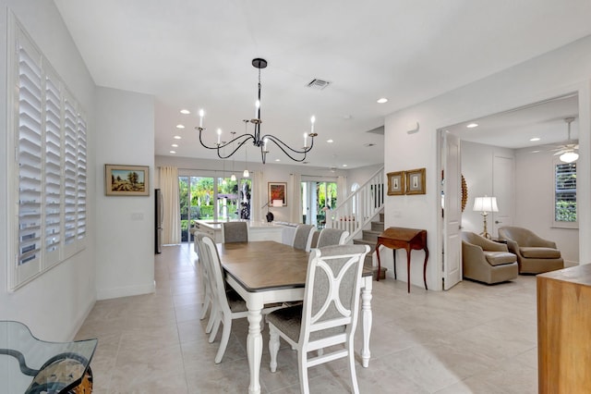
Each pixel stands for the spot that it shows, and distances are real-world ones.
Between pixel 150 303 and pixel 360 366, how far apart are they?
103 inches

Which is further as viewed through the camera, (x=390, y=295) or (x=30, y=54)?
(x=390, y=295)

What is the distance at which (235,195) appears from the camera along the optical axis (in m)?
9.61

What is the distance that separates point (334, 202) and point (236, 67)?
9.23m

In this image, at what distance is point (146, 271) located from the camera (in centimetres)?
384

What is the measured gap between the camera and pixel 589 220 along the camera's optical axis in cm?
250

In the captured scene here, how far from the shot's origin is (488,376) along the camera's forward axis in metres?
2.02

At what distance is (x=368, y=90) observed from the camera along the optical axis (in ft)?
12.2

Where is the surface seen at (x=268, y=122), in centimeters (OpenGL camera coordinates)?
(-50, 138, -523)

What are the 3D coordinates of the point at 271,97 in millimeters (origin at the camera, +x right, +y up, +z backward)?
(-330, 1391, -3953)

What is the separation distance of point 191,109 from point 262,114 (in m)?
1.12

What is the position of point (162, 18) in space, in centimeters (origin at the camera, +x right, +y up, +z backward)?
(-108, 143, -228)

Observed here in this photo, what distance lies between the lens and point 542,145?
20.2 feet

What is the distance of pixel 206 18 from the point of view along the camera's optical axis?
2262 millimetres

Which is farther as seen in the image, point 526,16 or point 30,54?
point 526,16

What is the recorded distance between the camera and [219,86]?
359 centimetres

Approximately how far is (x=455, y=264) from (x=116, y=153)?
512cm

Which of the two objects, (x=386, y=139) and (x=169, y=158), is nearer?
(x=386, y=139)

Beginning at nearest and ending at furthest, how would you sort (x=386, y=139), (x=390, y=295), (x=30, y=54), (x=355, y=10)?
(x=30, y=54) < (x=355, y=10) < (x=390, y=295) < (x=386, y=139)

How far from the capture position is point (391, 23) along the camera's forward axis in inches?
92.0

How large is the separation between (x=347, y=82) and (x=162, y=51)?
6.78 ft

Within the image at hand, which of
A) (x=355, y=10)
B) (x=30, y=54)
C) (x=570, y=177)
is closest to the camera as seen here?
(x=30, y=54)

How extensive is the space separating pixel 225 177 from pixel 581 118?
8444 millimetres
